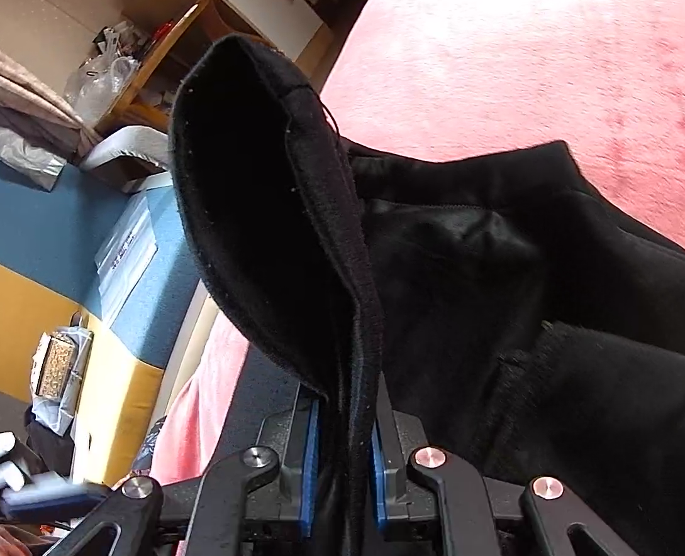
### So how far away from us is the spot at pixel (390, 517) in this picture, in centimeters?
6.4 cm

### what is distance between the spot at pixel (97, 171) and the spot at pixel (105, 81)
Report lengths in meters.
0.292 m

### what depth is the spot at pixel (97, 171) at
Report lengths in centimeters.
100.4 cm

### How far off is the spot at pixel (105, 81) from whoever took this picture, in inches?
33.5 in

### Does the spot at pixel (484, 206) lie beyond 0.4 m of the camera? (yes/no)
no

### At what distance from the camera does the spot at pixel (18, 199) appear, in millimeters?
834 mm

